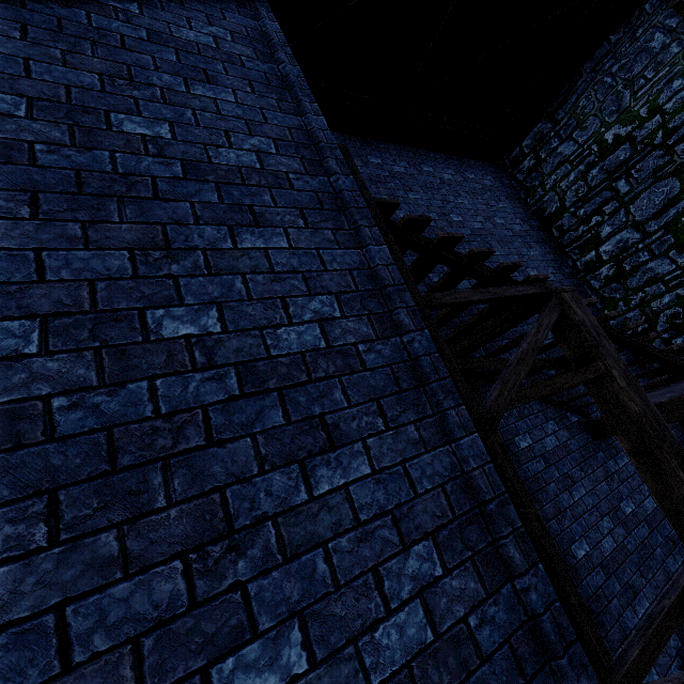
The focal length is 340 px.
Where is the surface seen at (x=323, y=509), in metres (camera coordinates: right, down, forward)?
(-0.09, 0.79, 1.62)

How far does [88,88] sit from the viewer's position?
7.29 ft

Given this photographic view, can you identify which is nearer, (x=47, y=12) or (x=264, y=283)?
(x=264, y=283)

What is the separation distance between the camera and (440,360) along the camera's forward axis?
7.61 ft

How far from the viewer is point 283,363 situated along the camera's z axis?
1884 mm

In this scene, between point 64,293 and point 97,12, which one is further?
point 97,12

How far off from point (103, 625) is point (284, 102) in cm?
368

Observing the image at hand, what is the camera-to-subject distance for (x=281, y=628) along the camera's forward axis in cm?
135

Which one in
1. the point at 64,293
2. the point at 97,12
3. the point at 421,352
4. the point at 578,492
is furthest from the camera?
the point at 578,492

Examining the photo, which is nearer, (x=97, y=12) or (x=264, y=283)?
(x=264, y=283)

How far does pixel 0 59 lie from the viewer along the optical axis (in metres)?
2.05

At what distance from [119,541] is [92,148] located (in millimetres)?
2136

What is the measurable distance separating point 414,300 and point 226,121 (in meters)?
2.00

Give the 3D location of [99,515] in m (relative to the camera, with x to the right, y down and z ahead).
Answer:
(-0.91, 0.65, 1.29)

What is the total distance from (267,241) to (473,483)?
6.46 ft

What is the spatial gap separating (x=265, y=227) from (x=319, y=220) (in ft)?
1.44

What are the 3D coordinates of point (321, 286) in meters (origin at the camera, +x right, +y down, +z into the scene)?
(-0.14, -0.36, 2.25)

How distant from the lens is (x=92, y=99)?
86.4 inches

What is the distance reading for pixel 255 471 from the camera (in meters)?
1.58

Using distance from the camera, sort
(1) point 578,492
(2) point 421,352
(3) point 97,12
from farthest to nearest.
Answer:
1. (1) point 578,492
2. (3) point 97,12
3. (2) point 421,352

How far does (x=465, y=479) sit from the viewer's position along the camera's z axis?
6.62 feet

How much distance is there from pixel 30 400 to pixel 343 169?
103 inches

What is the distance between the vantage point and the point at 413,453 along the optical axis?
1.96 metres
